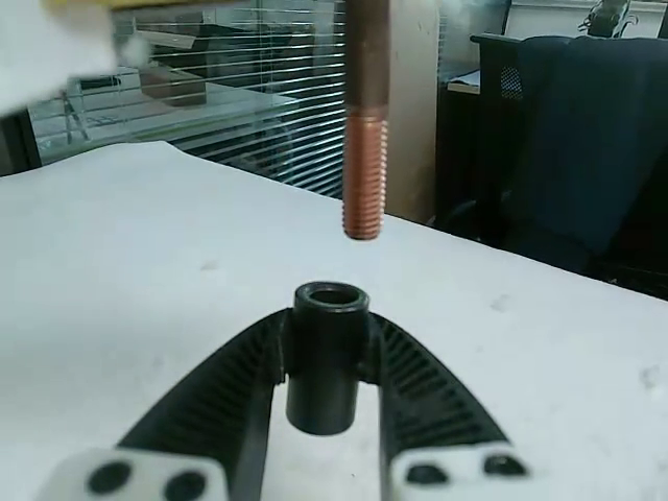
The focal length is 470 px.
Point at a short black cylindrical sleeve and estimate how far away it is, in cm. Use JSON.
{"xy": [329, 365], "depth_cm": 10.9}
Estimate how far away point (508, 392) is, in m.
0.29
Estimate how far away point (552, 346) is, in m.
0.33
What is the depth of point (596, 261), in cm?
52.5
